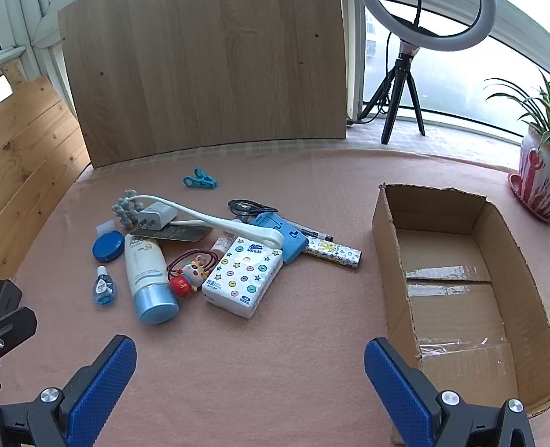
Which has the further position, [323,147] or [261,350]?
[323,147]

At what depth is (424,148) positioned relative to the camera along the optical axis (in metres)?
0.498

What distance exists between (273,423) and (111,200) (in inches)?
16.64

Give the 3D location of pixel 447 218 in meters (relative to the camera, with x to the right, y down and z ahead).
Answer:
(0.225, -0.014, 0.302)

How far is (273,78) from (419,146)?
1.057 feet

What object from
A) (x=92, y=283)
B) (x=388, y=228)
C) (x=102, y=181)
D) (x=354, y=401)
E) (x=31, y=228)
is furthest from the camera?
(x=102, y=181)

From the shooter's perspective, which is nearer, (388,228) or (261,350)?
(261,350)

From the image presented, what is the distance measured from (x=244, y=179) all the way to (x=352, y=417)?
34.9 cm

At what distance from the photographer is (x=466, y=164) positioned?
456 mm

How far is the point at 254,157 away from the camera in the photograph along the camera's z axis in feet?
1.517

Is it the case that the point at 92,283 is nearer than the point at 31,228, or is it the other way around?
the point at 92,283

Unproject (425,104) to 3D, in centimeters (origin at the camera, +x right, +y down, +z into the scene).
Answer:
(40.1, -32.6, 59.4)

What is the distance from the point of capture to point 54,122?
43.8 centimetres

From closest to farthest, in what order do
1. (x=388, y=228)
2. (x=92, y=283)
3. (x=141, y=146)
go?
1. (x=388, y=228)
2. (x=92, y=283)
3. (x=141, y=146)

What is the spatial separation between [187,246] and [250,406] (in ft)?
0.663

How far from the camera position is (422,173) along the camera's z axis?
42.2 centimetres

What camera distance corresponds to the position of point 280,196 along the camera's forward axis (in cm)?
38.2

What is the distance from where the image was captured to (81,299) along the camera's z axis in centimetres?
26.7

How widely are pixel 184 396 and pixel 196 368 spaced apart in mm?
29

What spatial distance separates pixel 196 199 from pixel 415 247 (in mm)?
307

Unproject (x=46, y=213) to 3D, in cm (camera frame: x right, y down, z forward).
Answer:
(-44.6, -3.8, 39.8)

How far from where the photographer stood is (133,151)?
1.665 feet

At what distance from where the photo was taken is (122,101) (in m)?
0.445
